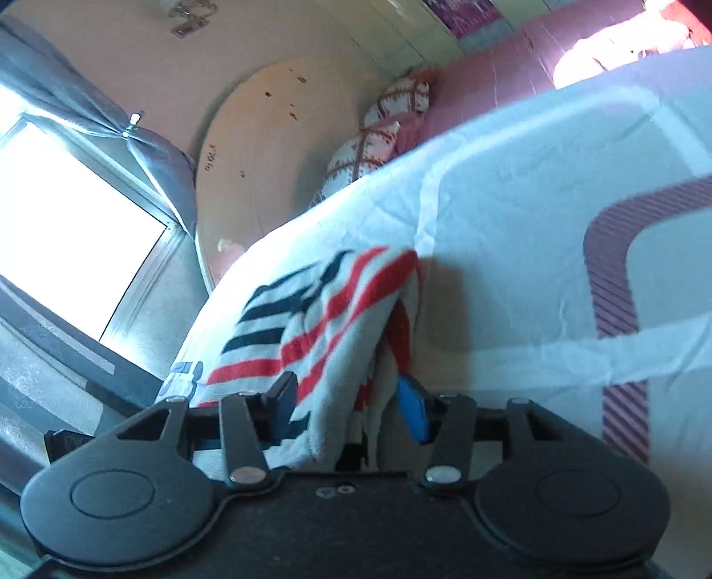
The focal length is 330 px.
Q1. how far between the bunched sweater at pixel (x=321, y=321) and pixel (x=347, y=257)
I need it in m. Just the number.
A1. 0.068

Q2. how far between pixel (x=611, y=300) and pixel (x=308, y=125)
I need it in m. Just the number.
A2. 1.591

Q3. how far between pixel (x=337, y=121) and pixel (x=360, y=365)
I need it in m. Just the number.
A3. 1.710

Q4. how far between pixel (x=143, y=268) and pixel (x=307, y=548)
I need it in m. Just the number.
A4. 1.201

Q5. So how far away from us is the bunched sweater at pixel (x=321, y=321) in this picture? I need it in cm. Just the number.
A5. 24.2

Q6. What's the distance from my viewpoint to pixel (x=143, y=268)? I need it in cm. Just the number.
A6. 99.9

